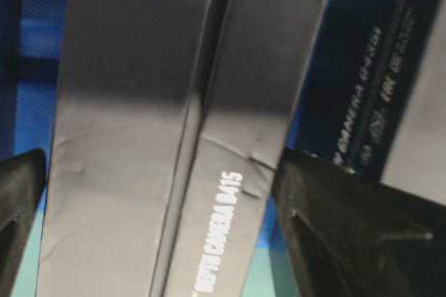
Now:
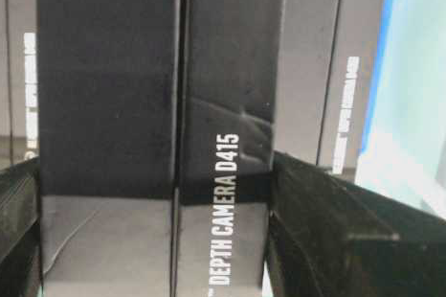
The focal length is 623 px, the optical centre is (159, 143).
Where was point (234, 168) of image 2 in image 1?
moved
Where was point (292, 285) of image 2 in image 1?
on the gripper
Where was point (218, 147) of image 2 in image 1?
moved
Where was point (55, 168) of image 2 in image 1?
moved
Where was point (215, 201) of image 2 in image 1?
moved
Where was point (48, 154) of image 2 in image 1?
moved
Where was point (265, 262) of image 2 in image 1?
moved
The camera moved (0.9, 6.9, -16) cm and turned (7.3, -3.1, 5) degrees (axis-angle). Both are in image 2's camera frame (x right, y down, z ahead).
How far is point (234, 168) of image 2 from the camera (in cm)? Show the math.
In image 1: it moved, so can't triangulate
Estimated depth ≈ 12.8 cm
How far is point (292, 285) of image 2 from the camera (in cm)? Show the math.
In image 1: it moves with the camera, so can't triangulate
Estimated depth ≈ 12.6 cm
